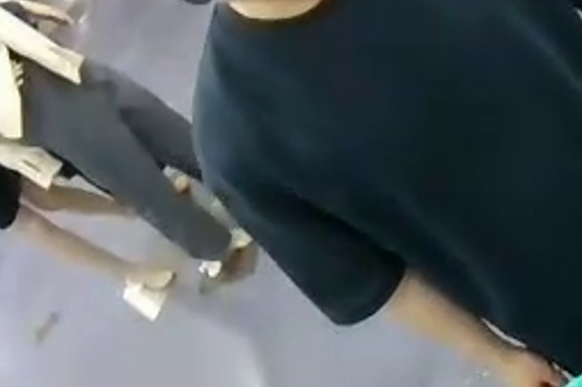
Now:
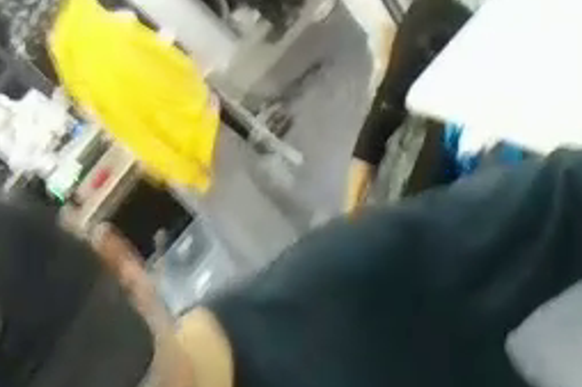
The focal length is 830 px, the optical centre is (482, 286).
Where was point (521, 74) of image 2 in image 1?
out of view
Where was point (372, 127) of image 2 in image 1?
out of view
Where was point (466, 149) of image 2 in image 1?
out of view
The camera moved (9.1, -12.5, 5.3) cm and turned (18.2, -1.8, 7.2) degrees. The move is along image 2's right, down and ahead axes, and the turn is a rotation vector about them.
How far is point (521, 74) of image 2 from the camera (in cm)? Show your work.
In image 1: out of view, so can't triangulate
Estimated depth ≈ 155.9 cm
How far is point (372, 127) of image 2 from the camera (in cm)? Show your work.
In image 1: out of view, so can't triangulate
Estimated depth ≈ 297.3 cm
